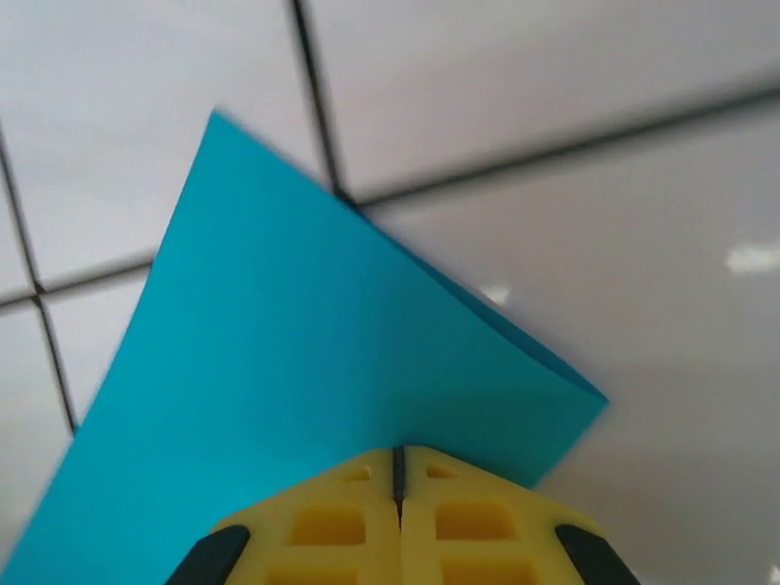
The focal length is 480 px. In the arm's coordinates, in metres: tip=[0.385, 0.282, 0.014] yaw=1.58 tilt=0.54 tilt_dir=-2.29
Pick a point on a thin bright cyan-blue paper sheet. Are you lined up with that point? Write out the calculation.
Thin bright cyan-blue paper sheet: at (290, 346)
Spot straight below the gripper: (404, 470)
Gap right in the picture ≈ -0.026 m
Gap up in the picture ≈ 0.023 m
Picture right, in the arm's axes = (cos(yaw), sin(yaw)) = (cos(1.58), sin(1.58)) = (-0.009, 1.000)
Picture up, in the arm's axes = (-sin(yaw), cos(yaw)) = (-1.000, -0.009)
Move = gap right * picture right + gap up * picture up = -0.026 * (-0.009, 1.000) + 0.023 * (-1.000, -0.009) = (-0.023, -0.026) m
New position = tip + move = (0.385, 0.282) + (-0.023, -0.026) = (0.362, 0.256) m
Distance to move = sqrt((-0.023)^2 + (-0.026)^2) = 0.035 m
Lined up (within 0.02 m)? 0.035 >= 0.02, so no
